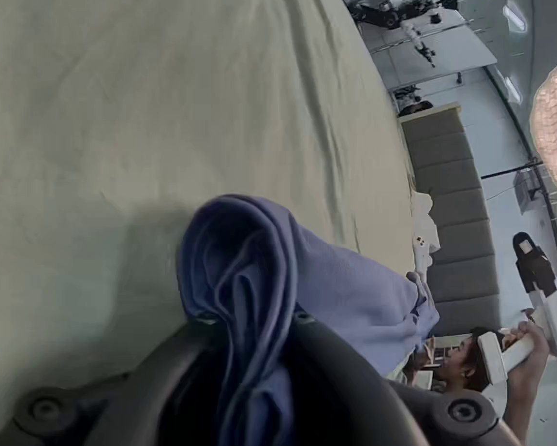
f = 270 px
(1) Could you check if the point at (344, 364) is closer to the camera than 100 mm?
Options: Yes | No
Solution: Yes
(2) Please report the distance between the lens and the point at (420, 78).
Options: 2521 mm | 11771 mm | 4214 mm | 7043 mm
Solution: 2521 mm
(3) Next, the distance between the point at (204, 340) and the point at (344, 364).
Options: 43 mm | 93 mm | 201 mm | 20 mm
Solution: 43 mm
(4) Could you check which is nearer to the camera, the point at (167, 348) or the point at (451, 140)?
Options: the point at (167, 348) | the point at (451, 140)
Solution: the point at (167, 348)
